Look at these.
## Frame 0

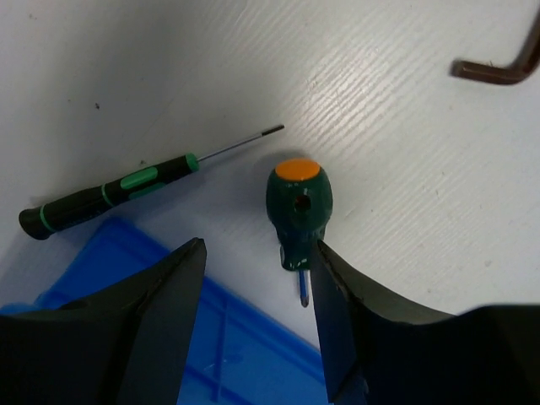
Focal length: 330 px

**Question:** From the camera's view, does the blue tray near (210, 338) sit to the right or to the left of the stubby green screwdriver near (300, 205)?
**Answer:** left

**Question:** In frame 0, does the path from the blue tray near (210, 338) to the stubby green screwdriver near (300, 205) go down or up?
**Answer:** up

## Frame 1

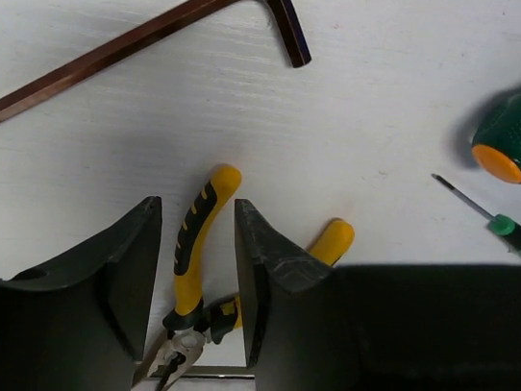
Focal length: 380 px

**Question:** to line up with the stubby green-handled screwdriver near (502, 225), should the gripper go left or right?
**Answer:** right

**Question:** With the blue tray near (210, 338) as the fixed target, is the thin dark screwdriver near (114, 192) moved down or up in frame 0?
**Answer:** down

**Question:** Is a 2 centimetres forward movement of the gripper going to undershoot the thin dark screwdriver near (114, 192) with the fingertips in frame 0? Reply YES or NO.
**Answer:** YES

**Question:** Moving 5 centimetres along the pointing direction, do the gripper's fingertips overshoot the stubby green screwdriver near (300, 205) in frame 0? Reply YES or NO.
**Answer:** YES

